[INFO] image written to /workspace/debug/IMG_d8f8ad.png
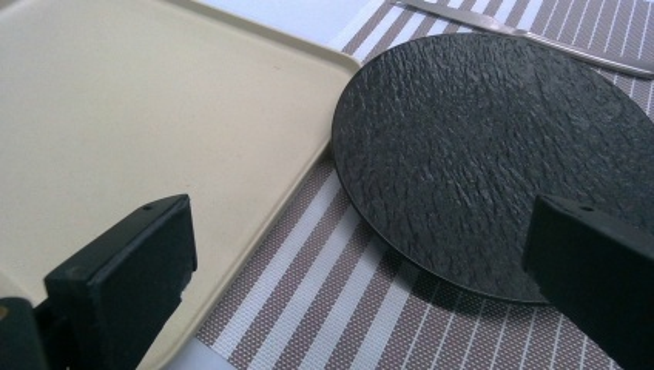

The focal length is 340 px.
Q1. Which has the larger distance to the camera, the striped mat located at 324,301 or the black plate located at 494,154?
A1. black plate

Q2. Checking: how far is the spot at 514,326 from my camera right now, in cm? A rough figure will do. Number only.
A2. 18

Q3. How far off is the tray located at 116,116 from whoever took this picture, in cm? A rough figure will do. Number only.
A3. 26

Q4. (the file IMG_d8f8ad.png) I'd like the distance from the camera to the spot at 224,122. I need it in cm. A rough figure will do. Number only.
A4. 26

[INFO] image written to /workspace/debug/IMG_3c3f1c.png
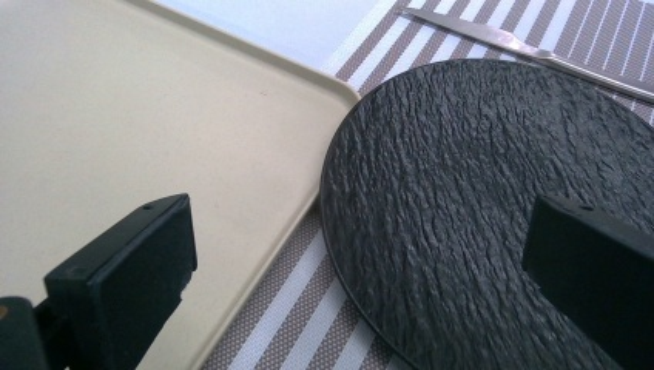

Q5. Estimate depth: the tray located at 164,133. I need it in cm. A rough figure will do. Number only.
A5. 24

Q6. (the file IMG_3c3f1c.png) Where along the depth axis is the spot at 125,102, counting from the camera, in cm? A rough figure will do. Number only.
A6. 25

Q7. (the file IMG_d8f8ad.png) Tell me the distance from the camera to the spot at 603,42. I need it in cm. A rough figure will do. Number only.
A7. 29

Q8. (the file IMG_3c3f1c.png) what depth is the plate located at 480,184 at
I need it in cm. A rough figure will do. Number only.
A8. 20

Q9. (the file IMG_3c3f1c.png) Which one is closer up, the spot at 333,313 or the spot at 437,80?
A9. spot at 333,313

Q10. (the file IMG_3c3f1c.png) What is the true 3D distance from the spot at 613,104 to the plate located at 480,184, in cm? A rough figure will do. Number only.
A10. 10

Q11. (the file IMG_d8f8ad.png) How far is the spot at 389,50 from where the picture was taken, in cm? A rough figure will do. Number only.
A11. 26

